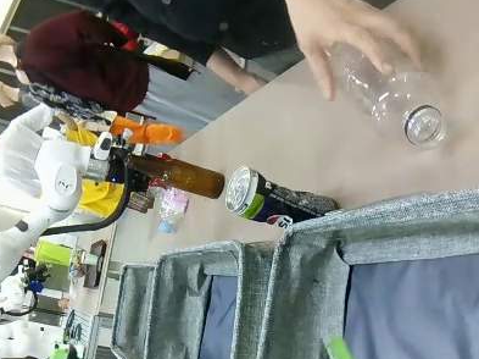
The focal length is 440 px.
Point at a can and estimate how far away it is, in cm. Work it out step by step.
Position in the image: (255, 198)
Edges: (272, 224), (285, 188)
Apparent size = √((285 - 272)² + (224 - 188)²) = 38 px
True size ≈ 4.4 cm
Depth = focal length × true size / apparent size = 440 × 4.4 / 38 = 50.9 cm
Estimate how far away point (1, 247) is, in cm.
90.3
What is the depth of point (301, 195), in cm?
49.6
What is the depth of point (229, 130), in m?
0.884
